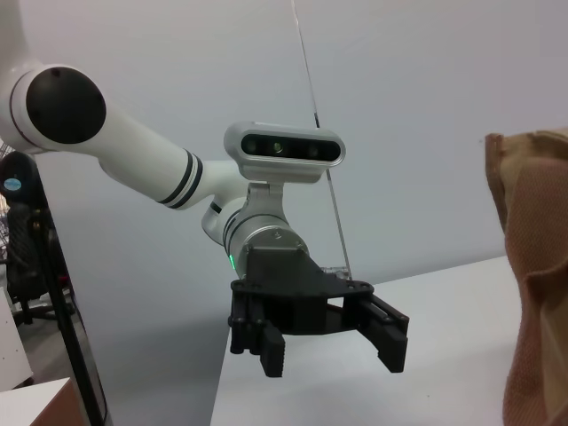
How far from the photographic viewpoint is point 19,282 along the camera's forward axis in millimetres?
3813

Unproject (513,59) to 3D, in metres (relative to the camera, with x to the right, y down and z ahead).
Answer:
(0.329, -0.227, 0.798)

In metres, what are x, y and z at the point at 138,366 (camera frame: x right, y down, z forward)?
(-0.245, 0.247, 0.873)

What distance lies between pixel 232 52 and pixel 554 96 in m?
0.482

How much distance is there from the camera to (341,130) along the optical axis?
0.811 m

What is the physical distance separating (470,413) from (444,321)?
19.3cm

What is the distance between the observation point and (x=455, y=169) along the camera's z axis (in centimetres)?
82.5

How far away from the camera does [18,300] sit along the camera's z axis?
4.002 meters

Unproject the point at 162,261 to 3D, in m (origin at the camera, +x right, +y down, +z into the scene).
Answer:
(-0.199, 0.074, 0.842)

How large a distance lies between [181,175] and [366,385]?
28.5cm

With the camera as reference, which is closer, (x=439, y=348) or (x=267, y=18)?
(x=439, y=348)

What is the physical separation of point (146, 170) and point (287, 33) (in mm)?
361

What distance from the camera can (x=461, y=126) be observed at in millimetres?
814

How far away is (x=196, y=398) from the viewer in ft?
2.904

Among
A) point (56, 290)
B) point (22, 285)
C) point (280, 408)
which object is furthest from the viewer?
point (22, 285)

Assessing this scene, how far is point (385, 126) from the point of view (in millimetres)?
812

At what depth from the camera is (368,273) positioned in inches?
33.53

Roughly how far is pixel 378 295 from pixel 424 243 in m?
0.128

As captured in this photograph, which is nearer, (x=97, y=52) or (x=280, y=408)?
(x=280, y=408)

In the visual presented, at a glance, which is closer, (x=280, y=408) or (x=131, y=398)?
(x=280, y=408)

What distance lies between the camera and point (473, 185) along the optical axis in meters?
0.830

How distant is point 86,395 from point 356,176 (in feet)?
4.111

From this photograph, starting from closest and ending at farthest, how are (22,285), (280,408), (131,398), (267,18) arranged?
(280,408) < (267,18) < (131,398) < (22,285)
